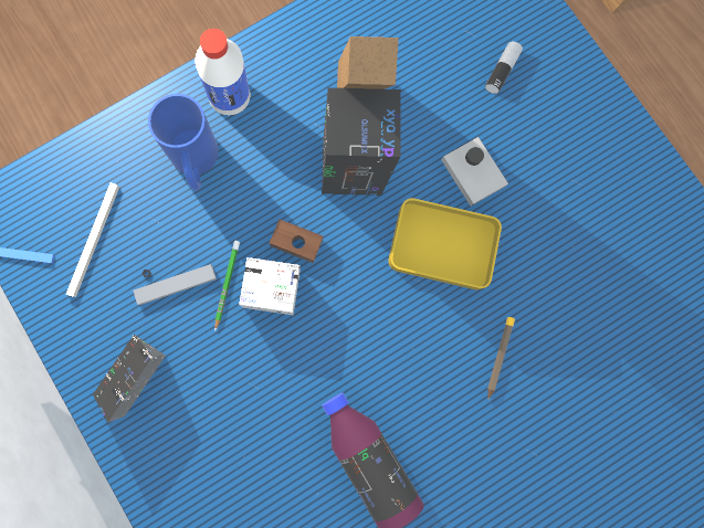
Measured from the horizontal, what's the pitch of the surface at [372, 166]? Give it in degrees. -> 90 degrees.
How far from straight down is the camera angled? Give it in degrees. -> 10 degrees.
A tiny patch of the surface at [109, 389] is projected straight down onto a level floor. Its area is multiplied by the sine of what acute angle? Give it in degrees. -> 39 degrees.
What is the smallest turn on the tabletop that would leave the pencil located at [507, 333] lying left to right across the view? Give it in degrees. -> 72 degrees.
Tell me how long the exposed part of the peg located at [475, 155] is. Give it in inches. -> 0.4 inches.
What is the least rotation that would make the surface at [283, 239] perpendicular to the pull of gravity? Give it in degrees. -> 0 degrees.
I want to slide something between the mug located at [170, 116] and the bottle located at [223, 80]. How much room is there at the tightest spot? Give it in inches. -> 1.2 inches.
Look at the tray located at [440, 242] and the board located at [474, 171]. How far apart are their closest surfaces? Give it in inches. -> 0.5 inches.
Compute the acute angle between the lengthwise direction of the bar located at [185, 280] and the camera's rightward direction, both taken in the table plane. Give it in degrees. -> 20 degrees.
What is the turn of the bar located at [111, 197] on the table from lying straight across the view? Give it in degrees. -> 72 degrees.
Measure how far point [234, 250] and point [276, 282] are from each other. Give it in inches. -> 3.4 inches.
